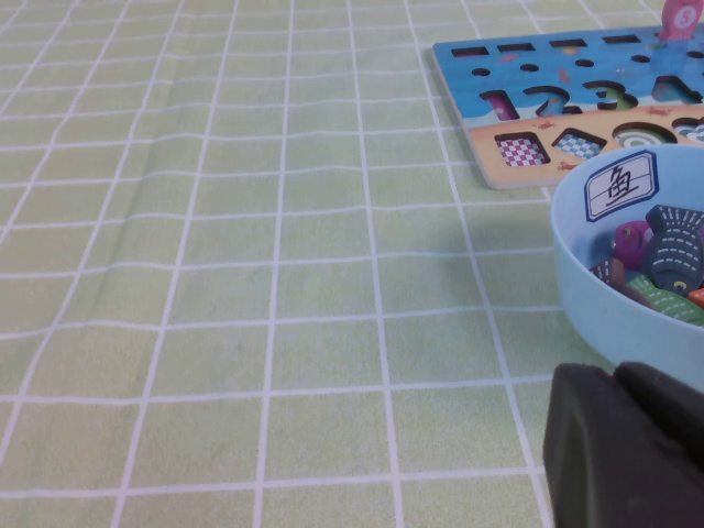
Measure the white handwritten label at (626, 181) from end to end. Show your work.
Physical span ≈ 3.6 cm
Endpoints: (585, 199), (655, 170)
Span in the image = √((655 - 585)² + (199 - 170)²) = 76 px
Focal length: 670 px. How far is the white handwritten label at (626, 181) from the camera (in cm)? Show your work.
Distance = focal length · physical span / span in the image = 670 · 3.6 / 76 = 31.7 cm
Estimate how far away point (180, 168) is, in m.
0.392
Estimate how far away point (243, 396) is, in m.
0.268
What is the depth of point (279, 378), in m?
0.273
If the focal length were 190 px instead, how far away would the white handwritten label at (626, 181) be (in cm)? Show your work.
Distance = focal length · physical span / span in the image = 190 · 3.6 / 76 = 9.0 cm
